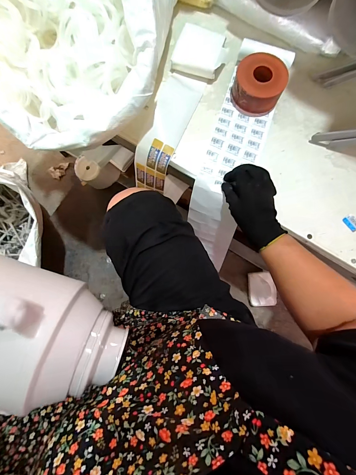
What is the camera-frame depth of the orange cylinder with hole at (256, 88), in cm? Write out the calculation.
Opposite edges: (259, 52), (259, 116)
True span across the line of sight ≈ 12.9 cm
Span in pixels = 116 − 52 = 64 px
Focal length ≈ 230 px
Distance = focal length × true span ÷ span in pixels = 230 × 12.9 ÷ 64 = 46.4 cm
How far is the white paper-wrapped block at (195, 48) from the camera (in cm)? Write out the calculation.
Opposite edges: (175, 45), (225, 61)
True span across the line of sight ≈ 11.1 cm
Span in pixels = √((225 − 175)² + (61 − 45)²) = 52 px
Distance = focal length × true span ÷ span in pixels = 230 × 11.1 ÷ 52 = 49.1 cm
